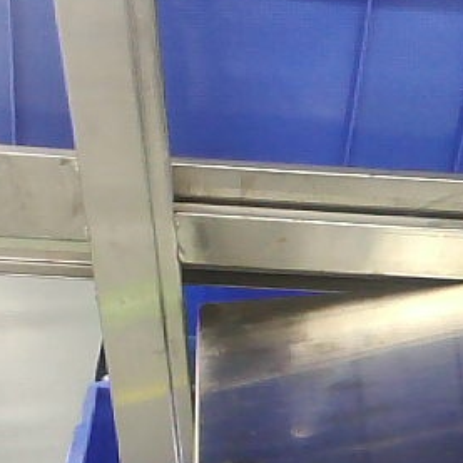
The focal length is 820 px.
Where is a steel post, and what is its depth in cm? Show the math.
Position in the image: (122, 199)
Edge pixels: (87, 224), (173, 214)
Size in the image = √((173 − 87)² + (224 − 214)²) = 87 px
Physical size ≈ 6.2 cm
Distance from the camera = focal length × physical size / size in the image = 820 × 6.2 / 87 = 58.4 cm
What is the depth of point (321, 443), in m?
0.421
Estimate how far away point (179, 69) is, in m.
0.683
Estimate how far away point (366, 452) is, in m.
0.412
